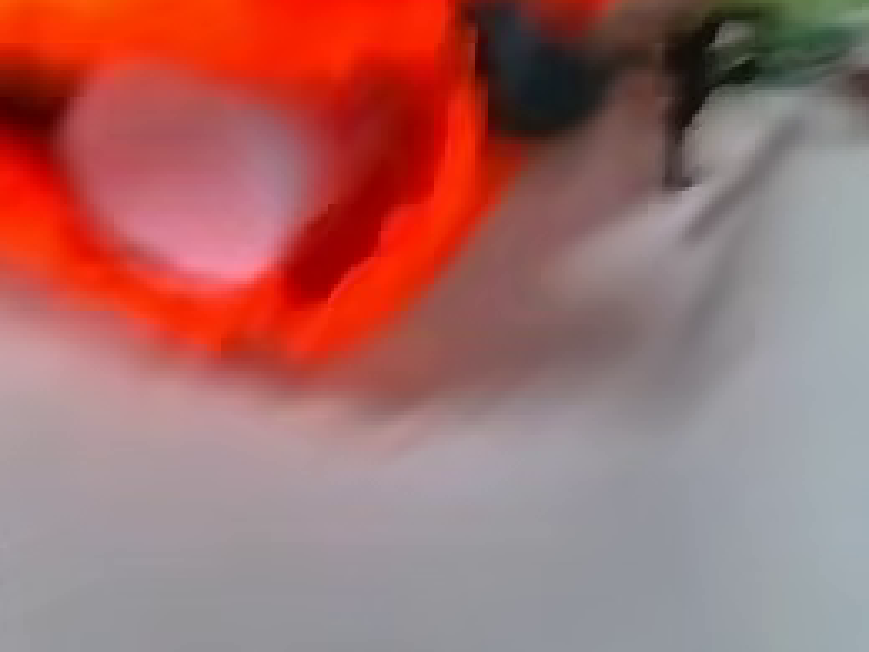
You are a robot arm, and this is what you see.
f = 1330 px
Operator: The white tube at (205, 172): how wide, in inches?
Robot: approx. 0.9 inches
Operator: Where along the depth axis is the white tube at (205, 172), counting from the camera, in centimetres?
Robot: approx. 15.1 centimetres
